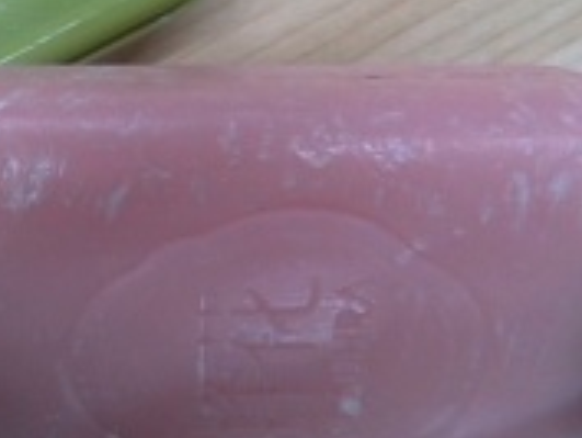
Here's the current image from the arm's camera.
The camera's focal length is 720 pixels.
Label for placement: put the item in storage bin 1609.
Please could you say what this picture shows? It shows a close-up of a pink bar, apparently soap, with a stamped design, in front of a light wood-grain surface and a green object.
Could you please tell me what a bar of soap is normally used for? Washing hands and body
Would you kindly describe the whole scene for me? A pink, slightly shiny bar that looks like soap fills most of the view, with a rounded outline and a worn design pressed into its face. Behind it is a pale surface with wood grain, and part of something smooth and green shows at the upper left. The picture is a little blurry.
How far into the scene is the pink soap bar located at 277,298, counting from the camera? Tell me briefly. Depth: 68 mm.
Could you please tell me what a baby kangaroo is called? A joey
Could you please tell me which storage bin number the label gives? The label gives storage bin number 1609.
